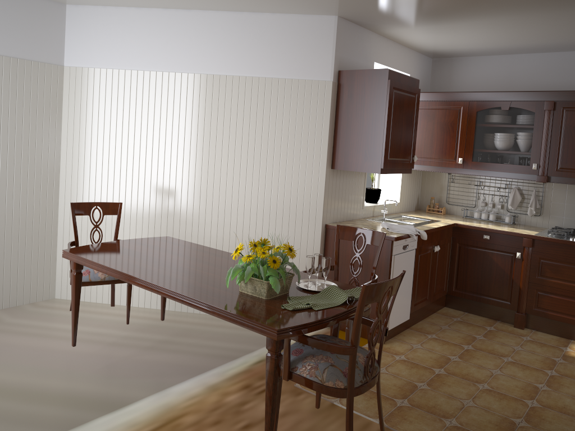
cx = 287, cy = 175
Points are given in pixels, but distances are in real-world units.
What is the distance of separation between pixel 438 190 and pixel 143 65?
10.6 ft

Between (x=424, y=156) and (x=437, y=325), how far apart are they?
5.34ft

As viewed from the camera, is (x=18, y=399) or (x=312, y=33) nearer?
(x=18, y=399)

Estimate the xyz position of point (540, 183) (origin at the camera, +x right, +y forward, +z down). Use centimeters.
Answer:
(238, 467, 8)

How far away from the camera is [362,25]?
4.08 metres

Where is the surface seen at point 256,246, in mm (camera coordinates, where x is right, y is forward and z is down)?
(-140, 2268, 321)

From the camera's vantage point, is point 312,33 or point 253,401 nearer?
point 253,401

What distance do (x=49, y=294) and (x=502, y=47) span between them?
14.9 feet

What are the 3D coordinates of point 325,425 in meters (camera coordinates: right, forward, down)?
(0.20, 2.57, 1.30)

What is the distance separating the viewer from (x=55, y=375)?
9.51 feet

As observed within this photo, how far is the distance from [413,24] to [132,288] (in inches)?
123

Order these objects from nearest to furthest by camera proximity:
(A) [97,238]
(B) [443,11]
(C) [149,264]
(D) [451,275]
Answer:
(C) [149,264] → (B) [443,11] → (A) [97,238] → (D) [451,275]

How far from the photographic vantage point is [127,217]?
161 inches

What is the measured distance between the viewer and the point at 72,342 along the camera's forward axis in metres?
2.82

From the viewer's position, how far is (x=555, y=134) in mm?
4175

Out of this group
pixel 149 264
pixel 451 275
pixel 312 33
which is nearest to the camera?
pixel 149 264

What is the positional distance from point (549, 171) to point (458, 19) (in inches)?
61.4

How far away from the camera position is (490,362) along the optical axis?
348cm

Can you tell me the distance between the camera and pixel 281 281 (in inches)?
86.5

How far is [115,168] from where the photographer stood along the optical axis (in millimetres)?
4083

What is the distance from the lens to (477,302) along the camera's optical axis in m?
4.50

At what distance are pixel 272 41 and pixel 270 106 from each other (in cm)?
51

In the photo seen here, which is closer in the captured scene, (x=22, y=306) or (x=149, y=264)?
(x=149, y=264)
